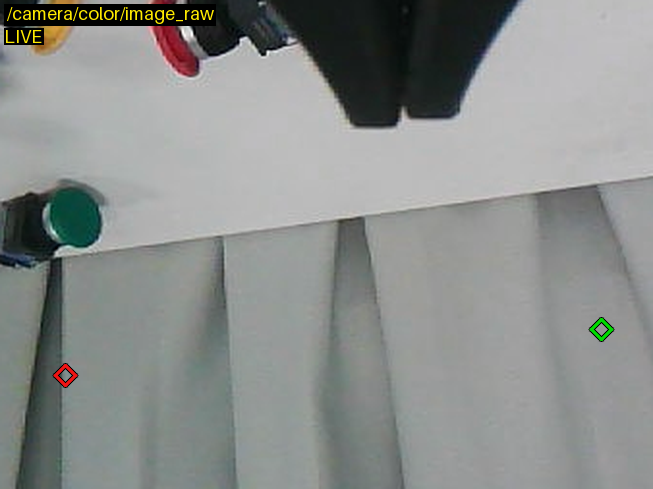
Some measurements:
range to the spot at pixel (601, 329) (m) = 0.610
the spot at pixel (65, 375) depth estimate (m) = 0.652
